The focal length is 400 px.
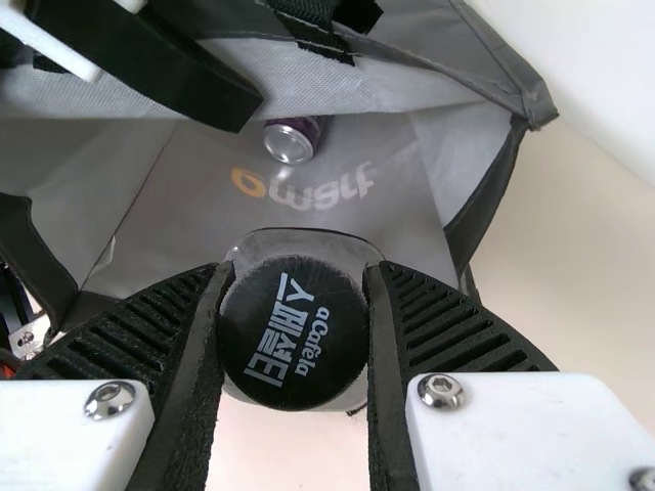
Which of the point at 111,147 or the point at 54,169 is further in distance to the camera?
the point at 111,147

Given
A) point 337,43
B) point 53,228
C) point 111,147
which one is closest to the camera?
point 337,43

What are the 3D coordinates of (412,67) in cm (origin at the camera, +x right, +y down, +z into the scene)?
(3.3, -6.9, 15.6)

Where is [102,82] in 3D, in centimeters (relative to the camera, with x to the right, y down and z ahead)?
(-10.0, -7.2, 17.6)

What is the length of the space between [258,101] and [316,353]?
0.442ft

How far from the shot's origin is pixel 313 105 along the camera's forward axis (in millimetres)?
197

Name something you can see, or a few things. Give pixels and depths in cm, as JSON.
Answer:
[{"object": "can", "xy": [289, 141], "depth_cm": 40.0}, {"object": "black cap", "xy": [292, 331], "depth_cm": 9.5}]

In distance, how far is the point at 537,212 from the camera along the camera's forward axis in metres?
0.407

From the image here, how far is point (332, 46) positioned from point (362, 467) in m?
0.329

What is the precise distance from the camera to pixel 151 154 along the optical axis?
32.6 cm

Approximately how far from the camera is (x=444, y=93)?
6.66 inches

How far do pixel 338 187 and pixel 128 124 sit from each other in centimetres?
19.2

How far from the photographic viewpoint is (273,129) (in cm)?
39.3

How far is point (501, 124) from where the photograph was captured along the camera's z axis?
15.7cm

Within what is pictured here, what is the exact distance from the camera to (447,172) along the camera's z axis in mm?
200

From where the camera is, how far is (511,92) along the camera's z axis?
138mm

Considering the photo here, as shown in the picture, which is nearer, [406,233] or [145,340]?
[145,340]

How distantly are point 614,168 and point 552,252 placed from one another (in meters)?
0.119
